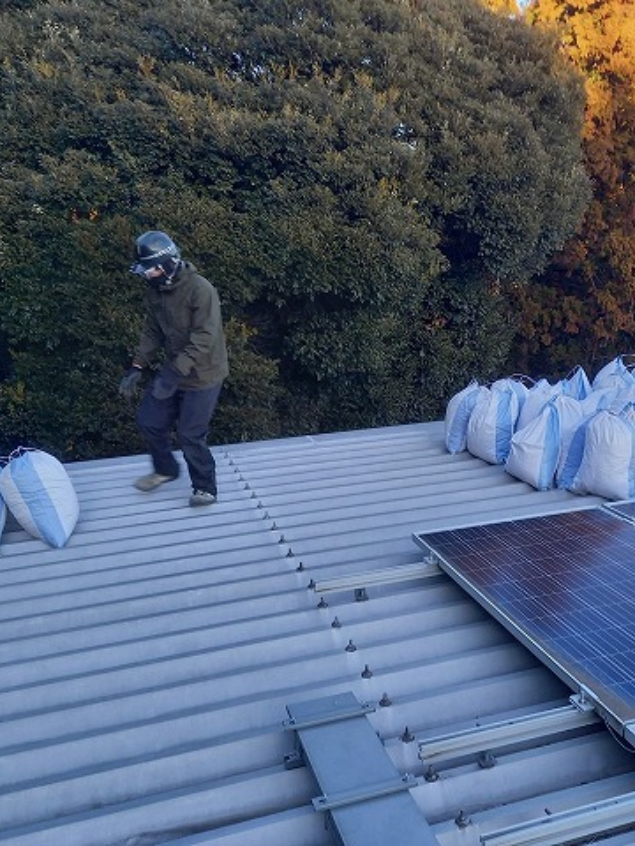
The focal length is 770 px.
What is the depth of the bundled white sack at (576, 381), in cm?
607.8
